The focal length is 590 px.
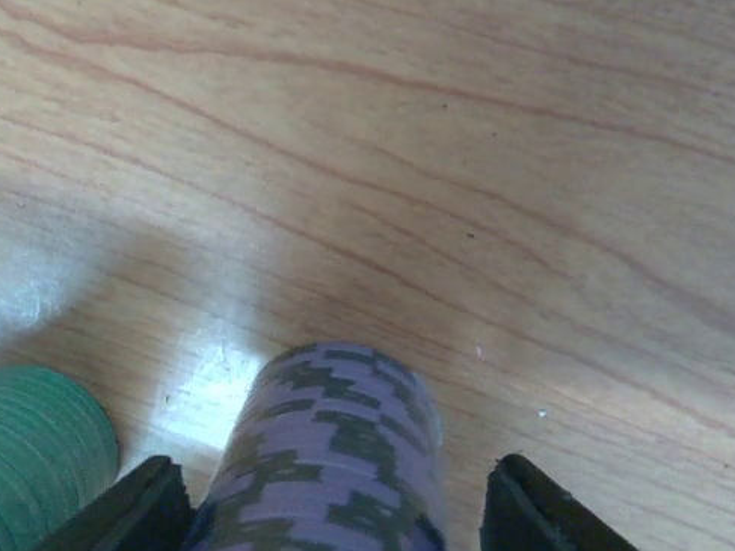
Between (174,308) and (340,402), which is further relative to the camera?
(174,308)

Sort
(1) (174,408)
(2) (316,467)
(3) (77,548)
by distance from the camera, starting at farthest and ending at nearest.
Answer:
(1) (174,408) > (2) (316,467) > (3) (77,548)

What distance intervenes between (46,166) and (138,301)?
3.1 cm

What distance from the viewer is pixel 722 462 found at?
0.397 ft

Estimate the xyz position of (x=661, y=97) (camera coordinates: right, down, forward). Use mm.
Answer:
(48, -29, 100)

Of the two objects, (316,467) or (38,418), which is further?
(38,418)

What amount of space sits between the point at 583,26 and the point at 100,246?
0.09 m

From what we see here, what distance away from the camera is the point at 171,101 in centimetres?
10.3

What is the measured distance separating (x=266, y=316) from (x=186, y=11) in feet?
0.18

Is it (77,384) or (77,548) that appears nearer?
(77,548)

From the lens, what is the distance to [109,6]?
0.10 m

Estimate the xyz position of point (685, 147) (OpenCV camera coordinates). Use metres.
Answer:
(0.053, -0.022, 0.102)

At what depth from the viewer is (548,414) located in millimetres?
119

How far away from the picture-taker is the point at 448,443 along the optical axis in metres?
0.12

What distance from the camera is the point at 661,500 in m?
0.12

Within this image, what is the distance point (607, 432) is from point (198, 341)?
84 mm

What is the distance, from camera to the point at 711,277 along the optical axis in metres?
0.11

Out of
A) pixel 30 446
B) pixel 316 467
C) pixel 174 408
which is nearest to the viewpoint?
pixel 316 467

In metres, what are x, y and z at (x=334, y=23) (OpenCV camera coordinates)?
(-0.006, -0.042, 0.098)

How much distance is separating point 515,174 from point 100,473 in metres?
0.10

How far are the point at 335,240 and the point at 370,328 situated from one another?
19 millimetres

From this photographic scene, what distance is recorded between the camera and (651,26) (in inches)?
3.79

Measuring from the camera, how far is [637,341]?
114 mm
